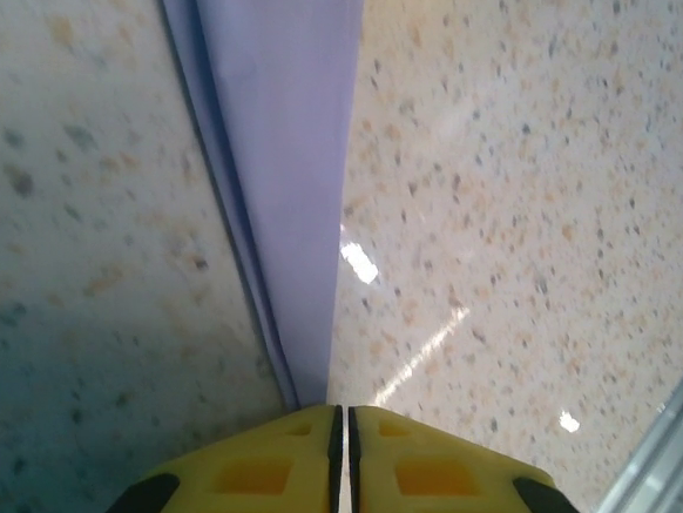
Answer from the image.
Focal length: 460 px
> From where this photo was taken, how far away is the lavender paper at (x=283, y=156) in inches? Answer in a sentence.
Relative to the camera, the lavender paper at (x=283, y=156) sits at a depth of 3.1 inches.
> what depth is the speckled table at (x=527, y=215) at
[inches] Answer in a sentence.
From the viewpoint of this photo, the speckled table at (x=527, y=215) is 4.7 inches away.
> So how far is the lavender paper at (x=283, y=156) from the speckled table at (x=527, y=215) in inches? Answer in a sentence.
The vector from the lavender paper at (x=283, y=156) to the speckled table at (x=527, y=215) has a length of 2.8 inches.
> What is the depth value of the point at (x=569, y=69) in inches? Answer in a sentence.
The scene depth at the point at (x=569, y=69) is 4.6 inches.
> Estimate depth: the point at (x=369, y=105). [inches] Answer in a sentence.
In this image, the depth of the point at (x=369, y=105) is roughly 3.5 inches.
> Give the depth of the point at (x=393, y=14) relative to the camera. [inches] Answer in a sentence.
The range from the camera to the point at (x=393, y=14) is 3.4 inches.
> For this image, determine the depth of the point at (x=203, y=5). [inches] Answer in a sentence.
The point at (x=203, y=5) is at a depth of 2.7 inches.
> Please compare the point at (x=164, y=78) and the point at (x=523, y=364) and say which is nearer to the camera. Answer in a sentence.
From the camera's viewpoint, the closer of the point at (x=164, y=78) and the point at (x=523, y=364) is the point at (x=164, y=78).
